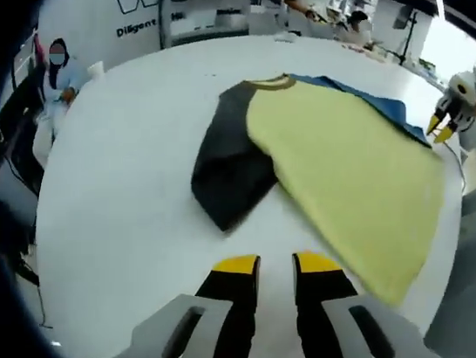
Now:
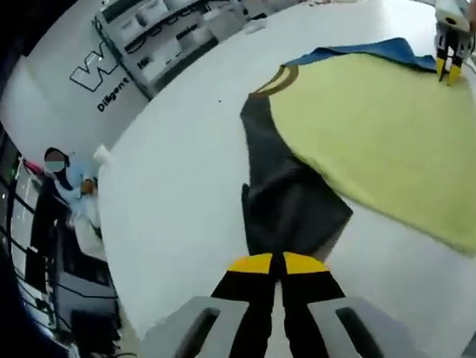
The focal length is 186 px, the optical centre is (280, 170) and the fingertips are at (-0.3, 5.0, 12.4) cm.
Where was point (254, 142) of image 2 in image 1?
[221, 115]
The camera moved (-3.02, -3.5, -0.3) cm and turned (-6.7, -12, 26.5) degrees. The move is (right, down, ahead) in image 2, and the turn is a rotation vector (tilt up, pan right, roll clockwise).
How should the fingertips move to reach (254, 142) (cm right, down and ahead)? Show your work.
In image 1: (221, 115)
Lens distortion: small
Corrected for the turn = (221, 115) rotated by (6.7, 12, -26.5) degrees = (237, 118)
Parallax in y = 118 - 142 = -24 px
Pixels from centre = 118 - 170 = -52 px
Depth = (focal length * move down - pixels from centre * move ahead) / parallax = (186 * (-3.5) - (-52) * (-0.3)) / (-24) = (-651 - 15.6) / (-24) = -666.6 / (-24) = 27.8 cm
Right of the camera = (x - centre x) * depth / focal length = (254 - 280) * 27.8 / 186 = -3.9 cm
Down from the camera = (y - centre y) * depth / focal length = (142 - 170) * 27.8 / 186 = -4.2 cm
Offset = (right, down, depth) - fingertips = (-3.9, -4.2, 27.8) - (-0.3, 5.0, 12.4) = (-3.6, -9.2, 15.4) cm
Would the fingertips close on that exact spot? no
